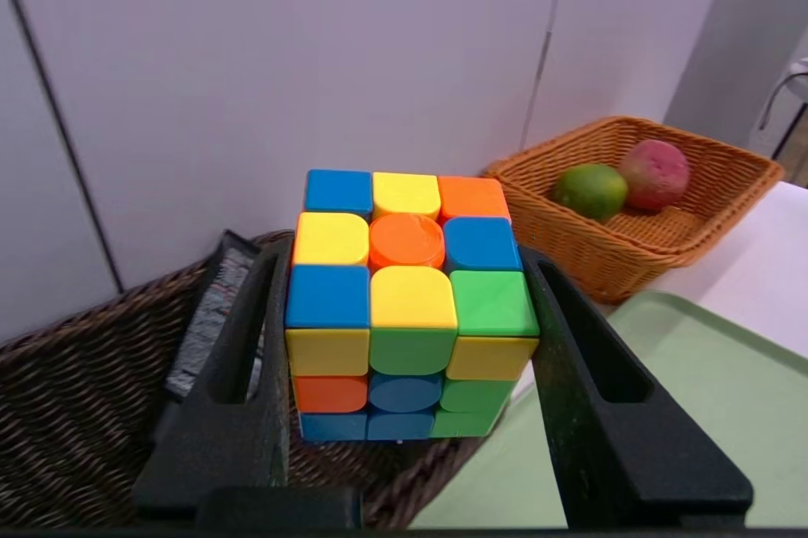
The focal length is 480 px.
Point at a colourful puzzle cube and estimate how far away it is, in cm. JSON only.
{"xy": [414, 338], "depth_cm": 11.3}
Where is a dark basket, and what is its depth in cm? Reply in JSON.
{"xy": [19, 428], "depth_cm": 25.6}
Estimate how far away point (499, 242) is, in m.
0.129
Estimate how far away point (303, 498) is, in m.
0.064
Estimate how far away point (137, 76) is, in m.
0.231
